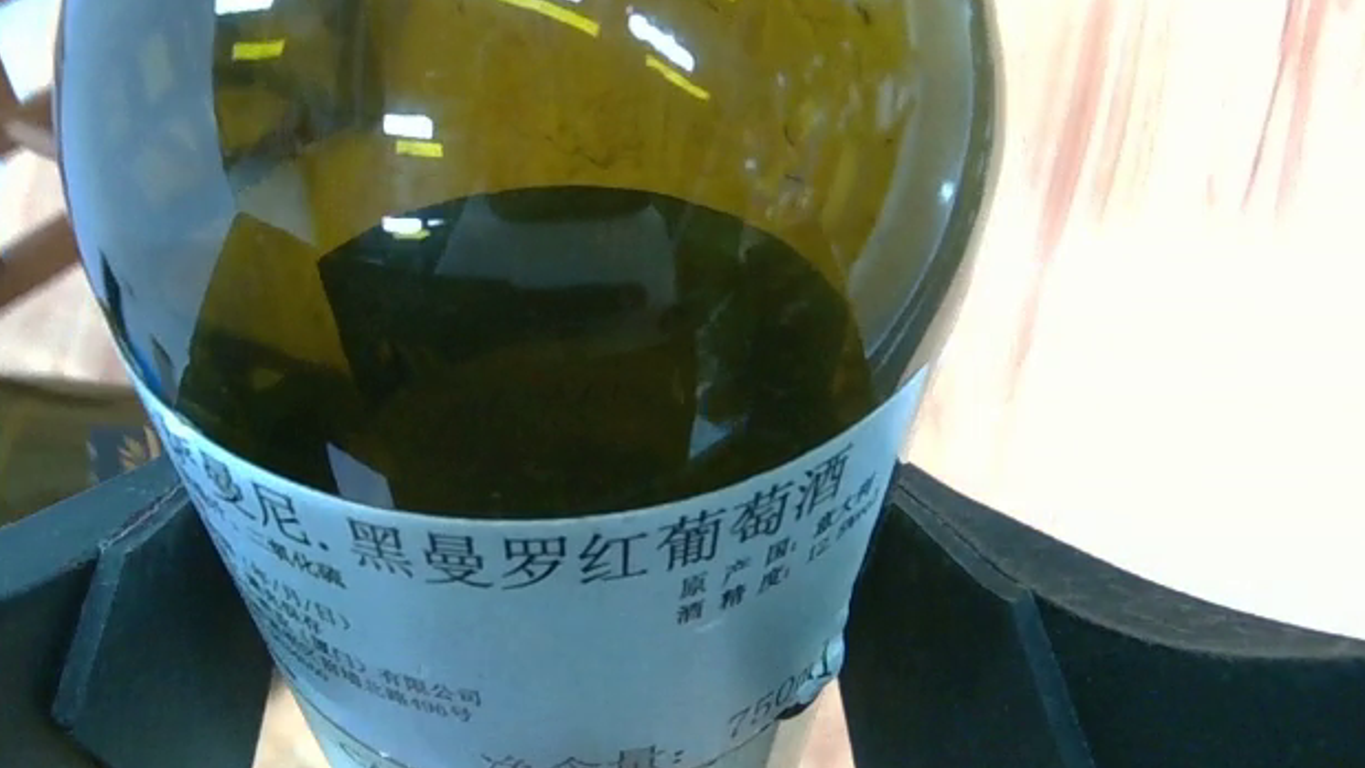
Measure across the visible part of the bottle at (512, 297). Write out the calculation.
Actual size ≈ 6.1 cm
Opposite edges: (100, 297), (955, 297)
Apparent size = 955 - 100 = 855 px
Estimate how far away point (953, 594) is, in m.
0.092
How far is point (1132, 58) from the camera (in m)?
0.337
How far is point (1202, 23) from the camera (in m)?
0.329
